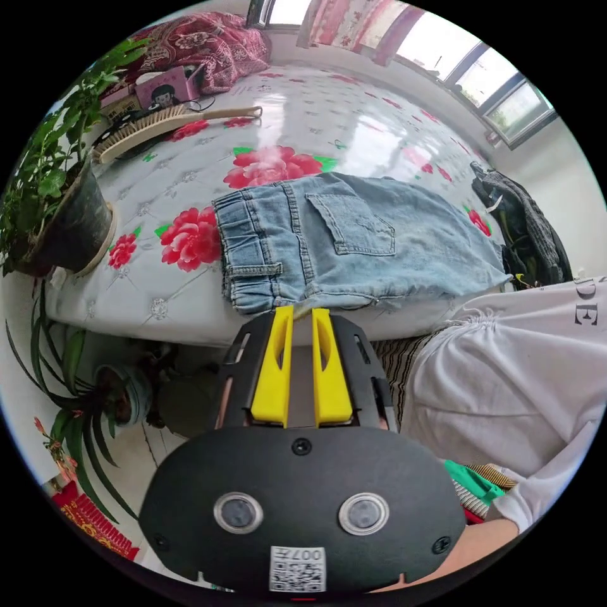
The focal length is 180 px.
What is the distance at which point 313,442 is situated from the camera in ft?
0.15

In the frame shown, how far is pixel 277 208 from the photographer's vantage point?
22.3 centimetres

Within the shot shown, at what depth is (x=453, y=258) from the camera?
307mm

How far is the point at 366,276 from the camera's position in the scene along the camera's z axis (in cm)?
25.0

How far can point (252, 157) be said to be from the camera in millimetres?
279

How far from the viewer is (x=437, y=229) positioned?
0.986ft

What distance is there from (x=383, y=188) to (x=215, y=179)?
33.1 centimetres

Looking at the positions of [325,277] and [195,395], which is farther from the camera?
[195,395]

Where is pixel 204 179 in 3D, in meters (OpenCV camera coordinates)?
(-0.195, -0.249, 0.255)

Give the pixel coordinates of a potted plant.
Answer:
[57,208]

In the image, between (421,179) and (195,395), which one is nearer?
(421,179)

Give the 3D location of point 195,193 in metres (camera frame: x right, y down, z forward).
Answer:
(-0.202, -0.210, 0.248)

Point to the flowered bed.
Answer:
(316, 107)

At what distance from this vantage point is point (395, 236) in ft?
0.92

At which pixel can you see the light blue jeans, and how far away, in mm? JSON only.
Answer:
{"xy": [354, 246], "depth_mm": 251}

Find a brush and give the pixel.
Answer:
(164, 123)

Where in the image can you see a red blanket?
(202, 44)

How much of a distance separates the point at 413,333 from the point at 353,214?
24.5 cm

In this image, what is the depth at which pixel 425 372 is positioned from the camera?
0.760 ft

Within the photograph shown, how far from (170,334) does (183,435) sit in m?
0.64

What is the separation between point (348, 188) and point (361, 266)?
150 millimetres

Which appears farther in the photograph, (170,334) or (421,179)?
(421,179)
